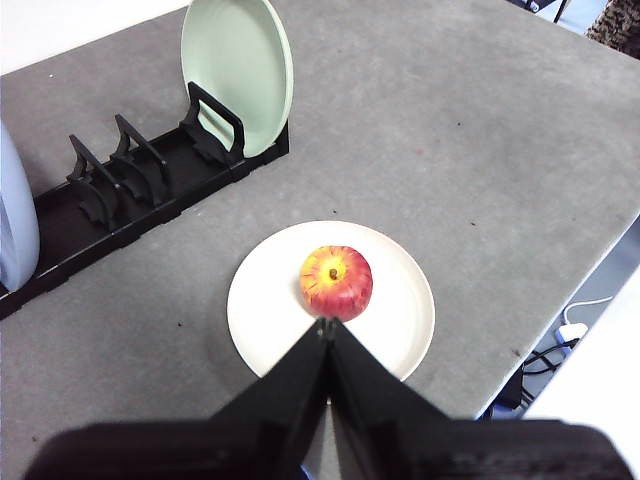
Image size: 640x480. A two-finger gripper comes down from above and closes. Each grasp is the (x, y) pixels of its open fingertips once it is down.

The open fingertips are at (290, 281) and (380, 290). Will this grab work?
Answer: Yes

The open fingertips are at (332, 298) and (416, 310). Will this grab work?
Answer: No

